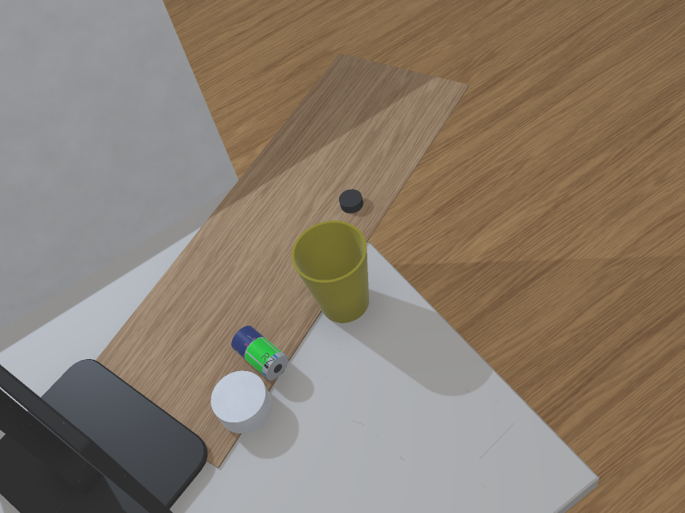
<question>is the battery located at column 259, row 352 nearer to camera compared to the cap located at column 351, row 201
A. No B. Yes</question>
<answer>B</answer>
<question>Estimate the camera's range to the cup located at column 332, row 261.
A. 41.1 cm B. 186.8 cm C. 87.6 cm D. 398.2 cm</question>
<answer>C</answer>
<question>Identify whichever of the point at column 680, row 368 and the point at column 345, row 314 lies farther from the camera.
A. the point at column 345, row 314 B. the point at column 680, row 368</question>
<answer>B</answer>
